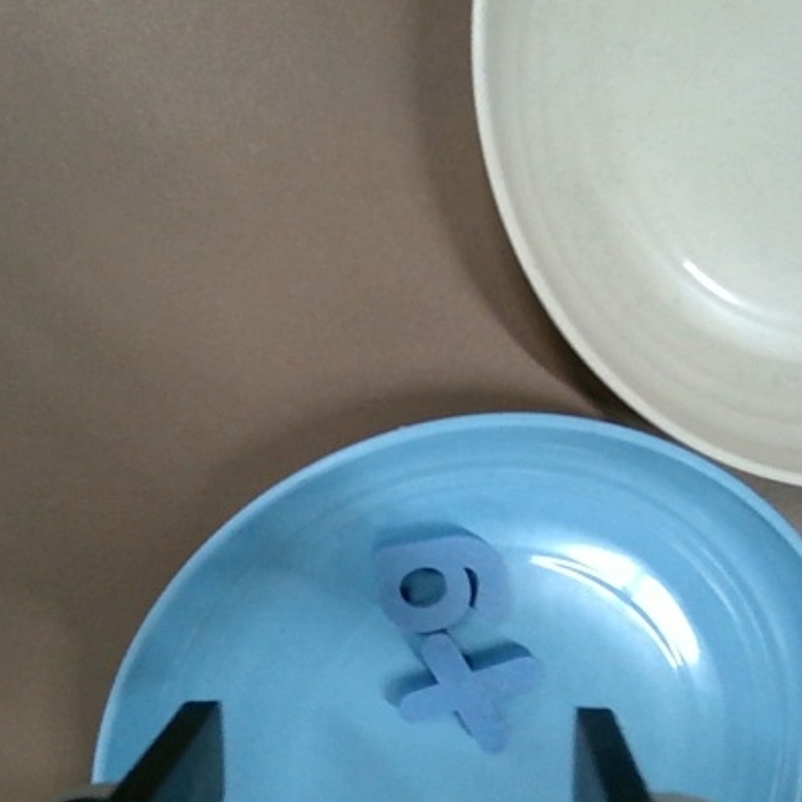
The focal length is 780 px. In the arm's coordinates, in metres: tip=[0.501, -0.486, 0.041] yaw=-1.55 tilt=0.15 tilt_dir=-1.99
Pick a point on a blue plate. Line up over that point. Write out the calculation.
Blue plate: at (766, 655)
Spot straight below the gripper: (387, 679)
Offset right in the image ≈ 0.101 m
Offset up in the image ≈ 0.003 m
Image right, in the arm's axes = (cos(yaw), sin(yaw)) = (cos(-1.55), sin(-1.55)) = (0.021, -1.000)
Image up, in the arm's axes = (-sin(yaw), cos(yaw)) = (1.000, 0.021)
Move = offset right × image right + offset up × image up = 0.101 × (0.021, -1.000) + 0.003 × (1.000, 0.021) = (0.005, -0.101) m
Goal = tip + move = (0.501, -0.486) + (0.005, -0.101) = (0.506, -0.587) m
Distance to move = √(0.005² + (-0.101)²) = 0.101 m
Already lined up (within 0.02 m)? 0.101 ≥ 0.02, so no
